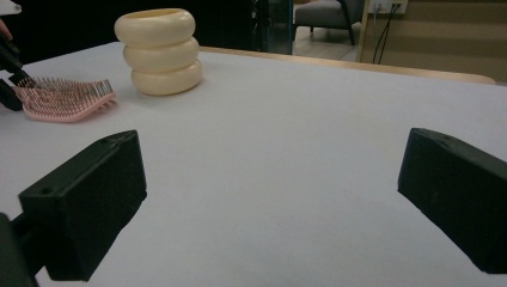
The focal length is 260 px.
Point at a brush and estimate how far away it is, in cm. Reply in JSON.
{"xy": [65, 98], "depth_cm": 33.2}
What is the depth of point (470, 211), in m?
0.067
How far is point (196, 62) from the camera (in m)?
0.373
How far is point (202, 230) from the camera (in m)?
0.167
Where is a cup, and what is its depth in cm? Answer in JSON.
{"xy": [159, 50], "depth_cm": 32.7}
